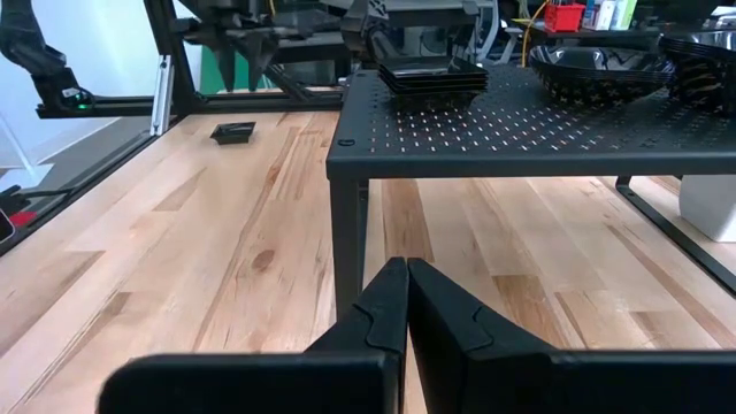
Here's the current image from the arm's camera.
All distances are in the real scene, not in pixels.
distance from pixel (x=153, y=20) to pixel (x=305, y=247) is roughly 0.516m
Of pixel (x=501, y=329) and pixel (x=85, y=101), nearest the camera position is pixel (x=501, y=329).
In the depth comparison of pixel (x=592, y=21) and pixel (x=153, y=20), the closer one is pixel (x=153, y=20).
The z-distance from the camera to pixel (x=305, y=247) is 0.346m.
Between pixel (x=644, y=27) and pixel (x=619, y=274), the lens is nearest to pixel (x=619, y=274).
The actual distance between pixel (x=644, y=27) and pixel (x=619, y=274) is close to 3.046m.
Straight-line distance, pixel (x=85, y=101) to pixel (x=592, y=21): 2.856m.
